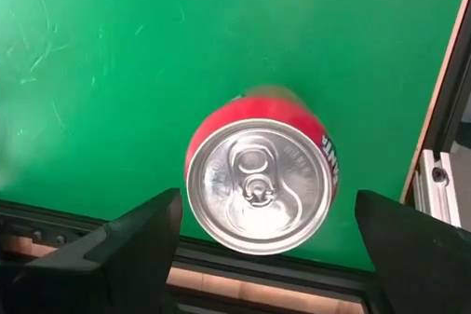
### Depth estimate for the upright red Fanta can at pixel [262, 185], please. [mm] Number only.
112

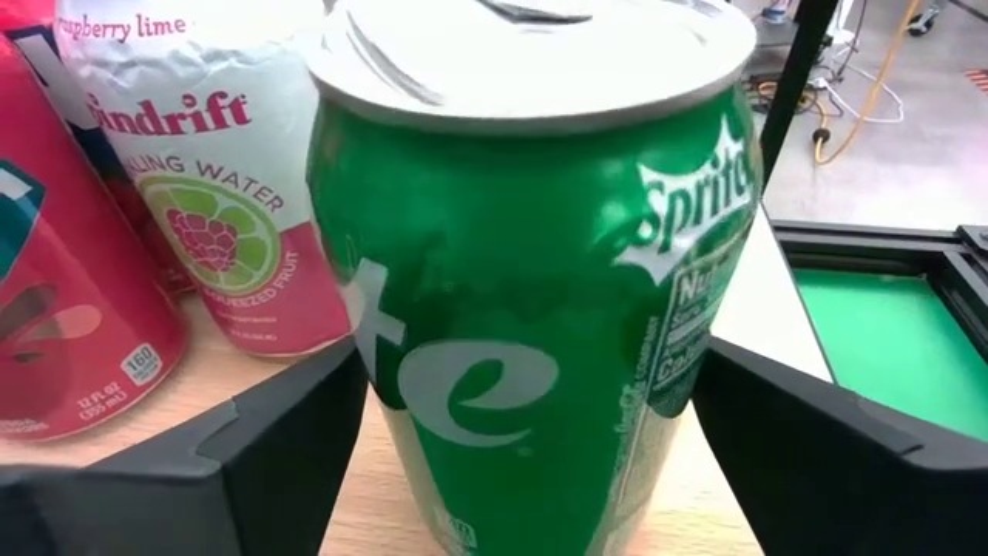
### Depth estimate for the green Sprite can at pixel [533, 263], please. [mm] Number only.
59

